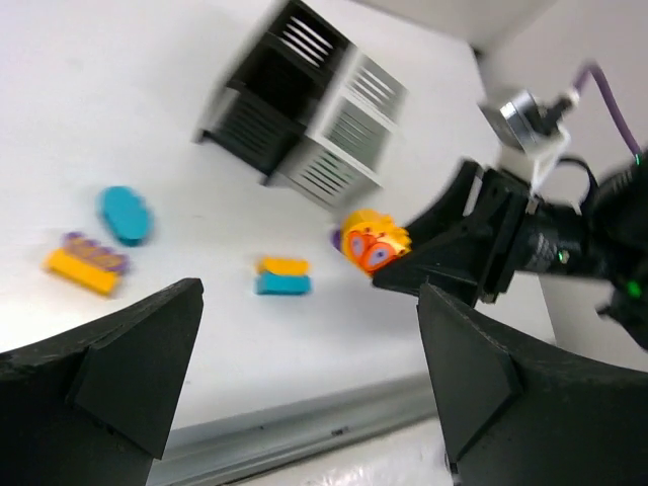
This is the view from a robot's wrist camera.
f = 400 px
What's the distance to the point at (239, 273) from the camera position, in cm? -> 49.6
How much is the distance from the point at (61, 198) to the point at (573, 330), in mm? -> 894
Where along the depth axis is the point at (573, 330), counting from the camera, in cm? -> 79.2
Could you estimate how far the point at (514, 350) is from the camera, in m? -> 0.083
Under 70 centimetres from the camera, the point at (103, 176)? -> yes
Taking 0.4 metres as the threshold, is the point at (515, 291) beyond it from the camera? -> yes
